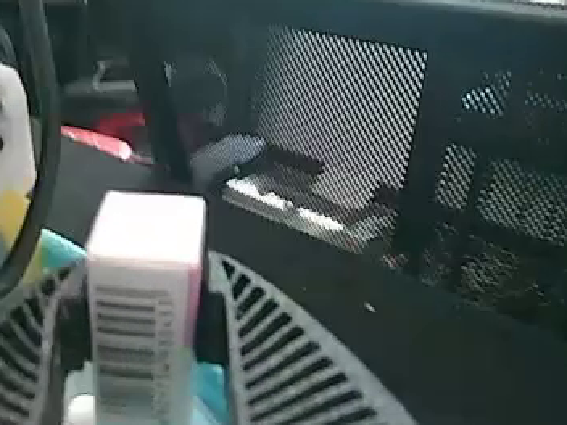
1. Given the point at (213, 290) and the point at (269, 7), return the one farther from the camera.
the point at (269, 7)
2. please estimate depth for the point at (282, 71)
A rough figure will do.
51cm
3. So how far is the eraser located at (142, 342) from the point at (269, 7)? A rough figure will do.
38cm
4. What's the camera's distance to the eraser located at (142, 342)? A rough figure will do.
12cm
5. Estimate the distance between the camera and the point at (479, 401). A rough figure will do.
39cm
